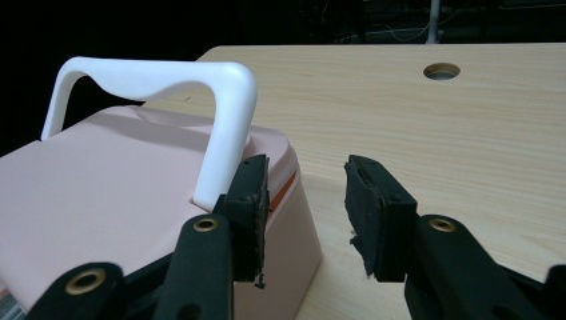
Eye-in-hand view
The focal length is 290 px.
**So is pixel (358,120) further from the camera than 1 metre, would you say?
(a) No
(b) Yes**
(a) No

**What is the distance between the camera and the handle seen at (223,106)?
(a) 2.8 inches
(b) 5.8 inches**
(b) 5.8 inches

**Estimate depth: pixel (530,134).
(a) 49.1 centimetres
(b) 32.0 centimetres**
(b) 32.0 centimetres

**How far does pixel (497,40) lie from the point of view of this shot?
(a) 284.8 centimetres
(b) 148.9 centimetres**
(b) 148.9 centimetres

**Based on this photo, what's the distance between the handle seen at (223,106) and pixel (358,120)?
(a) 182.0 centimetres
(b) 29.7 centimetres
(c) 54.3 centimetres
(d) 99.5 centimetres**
(b) 29.7 centimetres

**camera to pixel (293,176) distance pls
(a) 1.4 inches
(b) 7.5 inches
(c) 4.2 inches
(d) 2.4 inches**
(b) 7.5 inches

